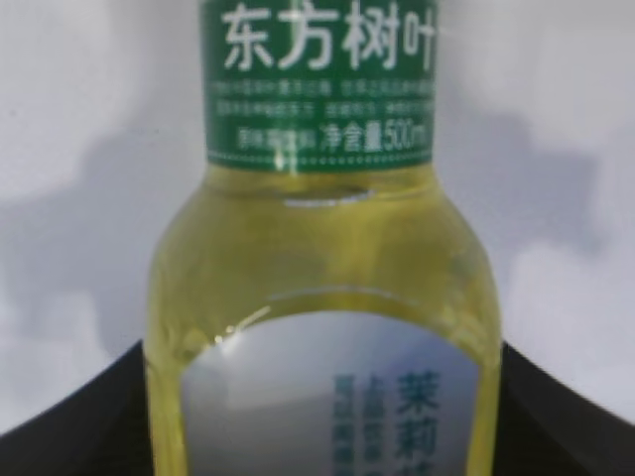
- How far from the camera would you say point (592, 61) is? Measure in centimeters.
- 12.5 cm
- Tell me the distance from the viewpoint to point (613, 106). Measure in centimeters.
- 12.9 cm
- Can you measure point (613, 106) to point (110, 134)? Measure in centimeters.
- 12.7 cm
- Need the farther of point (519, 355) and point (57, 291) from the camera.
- point (57, 291)
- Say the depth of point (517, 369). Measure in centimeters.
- 8.8 cm
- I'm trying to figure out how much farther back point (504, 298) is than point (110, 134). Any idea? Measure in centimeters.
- 2.6 cm
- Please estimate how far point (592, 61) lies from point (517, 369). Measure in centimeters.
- 8.4 cm
